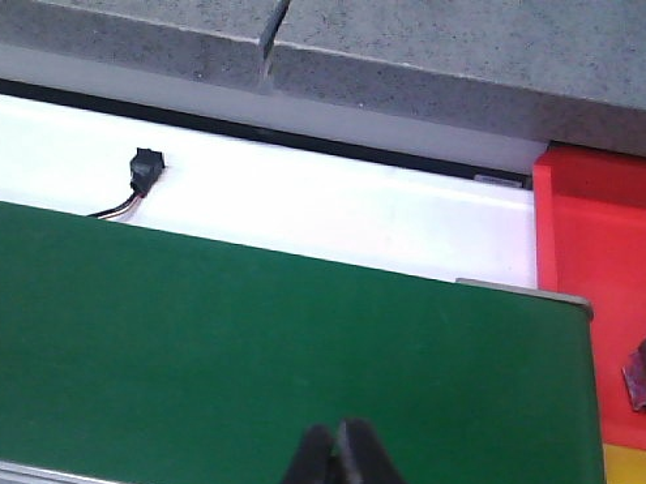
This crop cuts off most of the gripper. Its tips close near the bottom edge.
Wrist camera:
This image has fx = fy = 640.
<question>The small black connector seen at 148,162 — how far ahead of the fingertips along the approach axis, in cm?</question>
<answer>About 39.9 cm, forward only.</answer>
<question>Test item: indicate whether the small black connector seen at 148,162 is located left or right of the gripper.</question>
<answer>Left!</answer>
